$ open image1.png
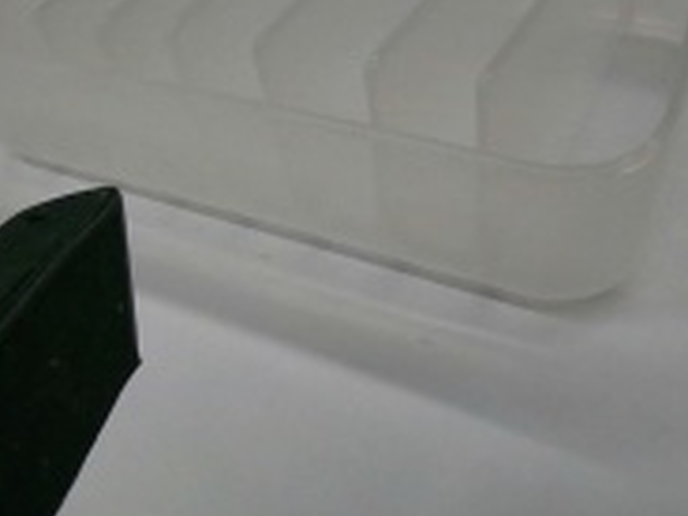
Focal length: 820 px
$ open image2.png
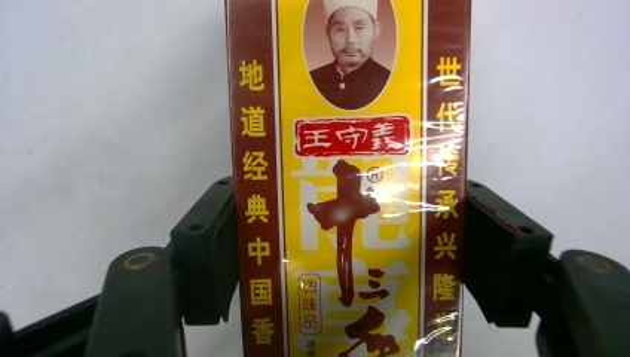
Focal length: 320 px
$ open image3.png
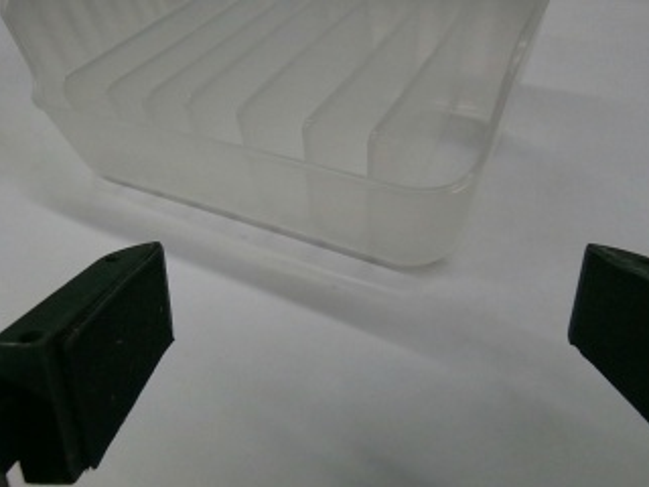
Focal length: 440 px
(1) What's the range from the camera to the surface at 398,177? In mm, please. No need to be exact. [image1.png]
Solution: 180 millimeters
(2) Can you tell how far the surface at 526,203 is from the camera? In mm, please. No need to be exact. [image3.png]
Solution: 208 millimeters
